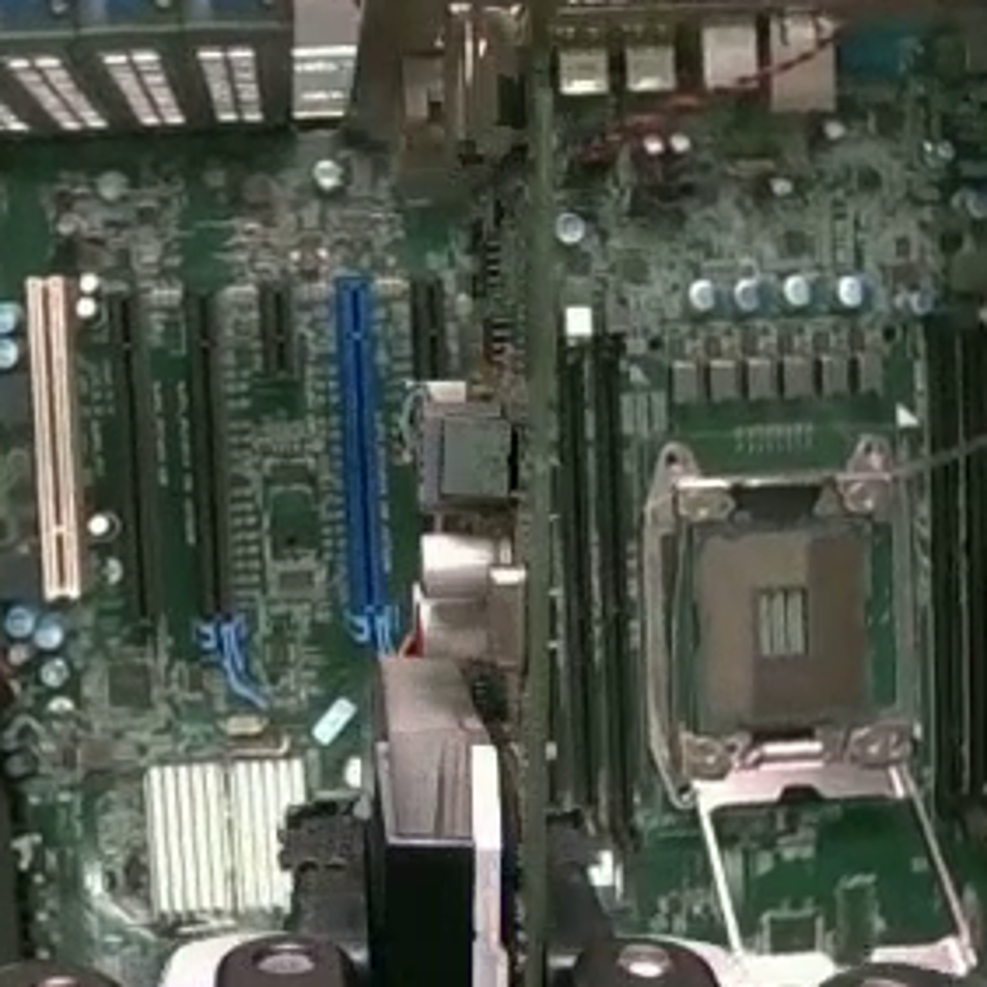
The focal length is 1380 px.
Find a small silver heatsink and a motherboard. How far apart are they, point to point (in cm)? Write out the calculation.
Small silver heatsink: at (215, 831), depth ≈ 37.9 cm
Motherboard: at (260, 614), depth ≈ 38.0 cm
Gap across the image ≈ 6.1 cm
Depth gap = 38.0 - 37.9 = 0.1 cm
Straight-line distance = √(gap across the image² + depth gap²) = √(6.1² + 0.1²) = 6.1 cm
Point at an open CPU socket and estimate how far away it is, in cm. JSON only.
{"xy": [782, 628], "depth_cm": 38.5}
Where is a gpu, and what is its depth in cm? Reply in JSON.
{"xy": [449, 824], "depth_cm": 12.3}
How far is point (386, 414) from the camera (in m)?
0.377
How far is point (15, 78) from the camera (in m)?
0.298
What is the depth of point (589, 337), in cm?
37.2
